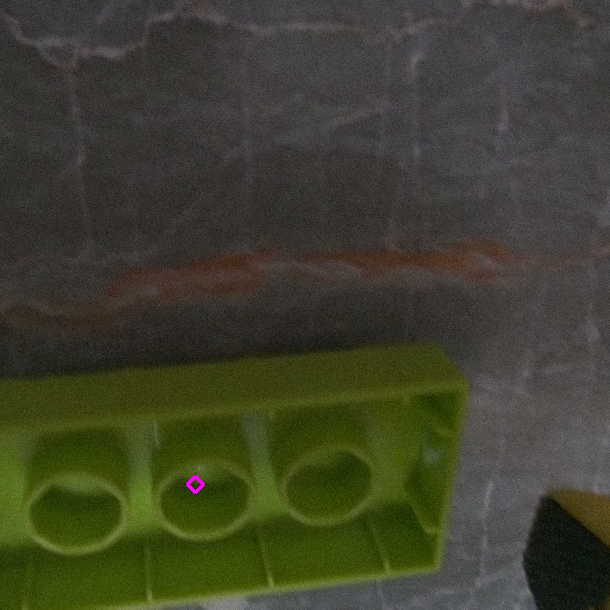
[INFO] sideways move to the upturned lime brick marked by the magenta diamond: Left 3 mm.
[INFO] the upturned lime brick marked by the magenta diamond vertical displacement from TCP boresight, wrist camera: Up 7 mm.
